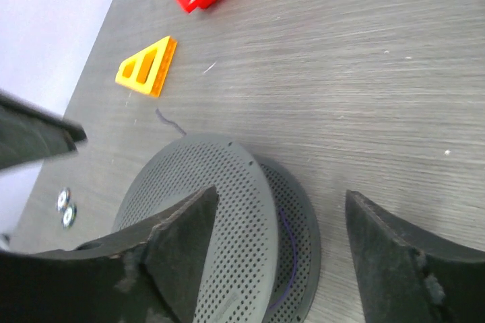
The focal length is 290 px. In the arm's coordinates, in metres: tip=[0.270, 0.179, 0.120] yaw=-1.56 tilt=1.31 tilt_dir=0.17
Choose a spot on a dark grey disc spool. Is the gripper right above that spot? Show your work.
Dark grey disc spool: at (292, 299)
Spot straight below the gripper: (350, 225)
Gap right in the picture ≈ -0.053 m
Gap up in the picture ≈ -0.054 m
Picture right, in the arm's axes = (cos(yaw), sin(yaw)) = (cos(-1.56), sin(-1.56)) = (0.011, -1.000)
Picture up, in the arm's axes = (-sin(yaw), cos(yaw)) = (1.000, 0.011)
Move = gap right × picture right + gap up × picture up = -0.053 × (0.011, -1.000) + (-0.054) × (1.000, 0.011) = (-0.055, 0.052) m
Goal = tip + move = (0.270, 0.179) + (-0.055, 0.052) = (0.215, 0.231) m
Length of the move = √((-0.055)² + 0.052²) = 0.076 m
Lined up (within 0.02 m)? 0.076 ≥ 0.02, so no
